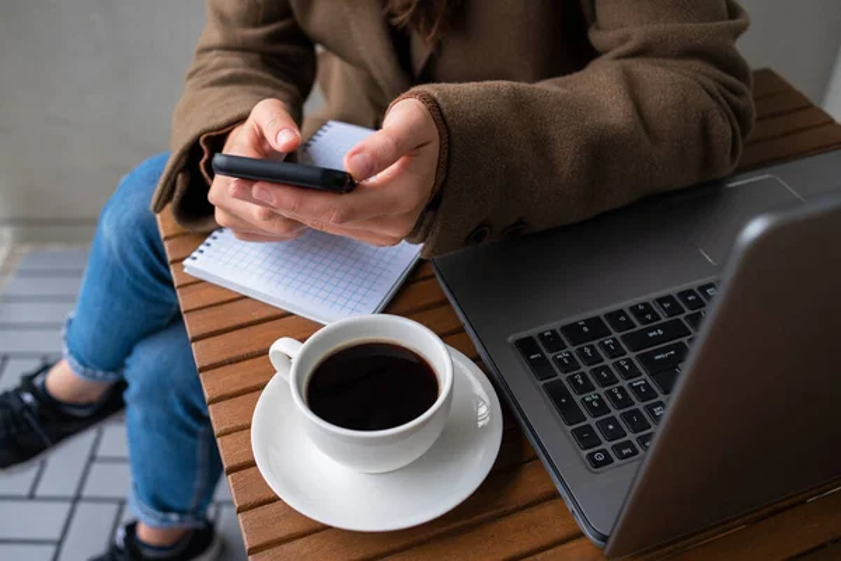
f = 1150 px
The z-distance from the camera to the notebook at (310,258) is 33.9 inches.
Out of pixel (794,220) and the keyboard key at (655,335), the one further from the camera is the keyboard key at (655,335).
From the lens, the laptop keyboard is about 29.1 inches away.
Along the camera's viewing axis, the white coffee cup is 25.9 inches out.
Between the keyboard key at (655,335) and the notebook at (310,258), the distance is 10.4 inches.
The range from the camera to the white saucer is 27.4 inches.
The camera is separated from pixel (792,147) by 37.7 inches.
